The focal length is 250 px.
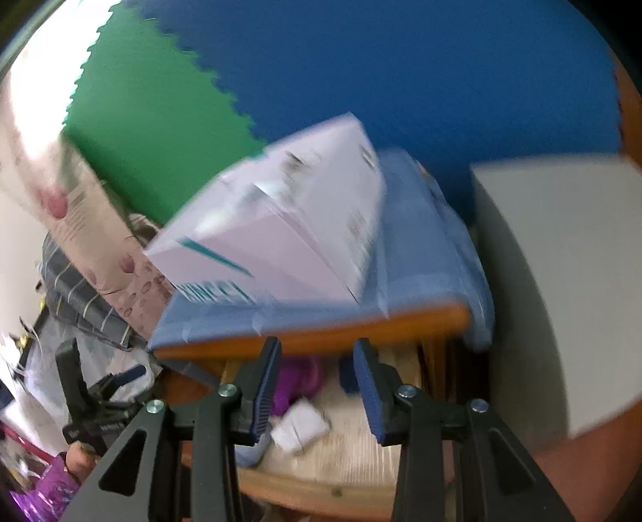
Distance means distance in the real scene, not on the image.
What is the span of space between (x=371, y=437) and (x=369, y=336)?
23.0cm

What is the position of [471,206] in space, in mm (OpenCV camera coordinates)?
(372, -140, 519)

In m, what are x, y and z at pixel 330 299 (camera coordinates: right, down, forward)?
(0.009, 0.035, 0.225)

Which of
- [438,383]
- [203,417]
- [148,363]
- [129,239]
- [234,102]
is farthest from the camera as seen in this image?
[148,363]

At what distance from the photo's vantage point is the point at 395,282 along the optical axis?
21.5 centimetres

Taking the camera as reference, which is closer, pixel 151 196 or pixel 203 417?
pixel 203 417

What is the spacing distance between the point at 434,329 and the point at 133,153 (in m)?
0.894

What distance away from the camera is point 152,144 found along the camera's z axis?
545 millimetres

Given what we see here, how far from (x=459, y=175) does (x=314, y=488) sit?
0.646m

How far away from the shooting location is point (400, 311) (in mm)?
192

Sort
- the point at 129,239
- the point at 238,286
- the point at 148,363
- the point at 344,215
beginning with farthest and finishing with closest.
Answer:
the point at 148,363 → the point at 129,239 → the point at 238,286 → the point at 344,215

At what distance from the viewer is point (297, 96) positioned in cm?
43.3

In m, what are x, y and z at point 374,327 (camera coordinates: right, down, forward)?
(0.045, 0.056, 0.202)

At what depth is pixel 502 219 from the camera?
0.838 ft

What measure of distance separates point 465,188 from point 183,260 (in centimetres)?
57.9

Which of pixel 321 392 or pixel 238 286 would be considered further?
pixel 321 392

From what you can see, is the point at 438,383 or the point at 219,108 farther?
the point at 219,108

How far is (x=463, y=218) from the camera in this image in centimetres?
55.2

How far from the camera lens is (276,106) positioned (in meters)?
0.456

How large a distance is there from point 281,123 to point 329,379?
1.762 ft

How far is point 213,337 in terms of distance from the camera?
26.5 centimetres

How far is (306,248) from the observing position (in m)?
0.187

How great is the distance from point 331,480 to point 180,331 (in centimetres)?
32.5
